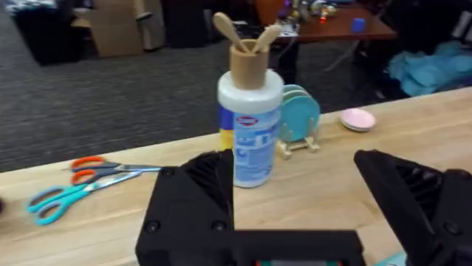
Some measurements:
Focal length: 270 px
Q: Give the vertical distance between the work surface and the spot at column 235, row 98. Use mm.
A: Relative to the work surface, the height of the spot at column 235, row 98 is 211 millimetres.
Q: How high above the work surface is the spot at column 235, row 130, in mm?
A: Relative to the work surface, the height of the spot at column 235, row 130 is 151 millimetres.
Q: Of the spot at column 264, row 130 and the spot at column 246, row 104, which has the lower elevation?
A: The one that's lower is the spot at column 264, row 130.
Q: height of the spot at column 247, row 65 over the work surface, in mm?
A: Relative to the work surface, the height of the spot at column 247, row 65 is 255 millimetres.
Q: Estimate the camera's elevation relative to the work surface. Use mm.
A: The camera is 445 millimetres above the work surface.
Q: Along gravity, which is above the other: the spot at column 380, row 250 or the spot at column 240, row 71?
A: Of the spot at column 380, row 250 and the spot at column 240, row 71, the spot at column 240, row 71 is higher.
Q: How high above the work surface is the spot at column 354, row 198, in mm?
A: Relative to the work surface, the height of the spot at column 354, row 198 is 0 millimetres.
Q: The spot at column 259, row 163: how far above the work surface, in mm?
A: Relative to the work surface, the height of the spot at column 259, row 163 is 73 millimetres.
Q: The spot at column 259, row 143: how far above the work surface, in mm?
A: The spot at column 259, row 143 is 126 millimetres above the work surface.
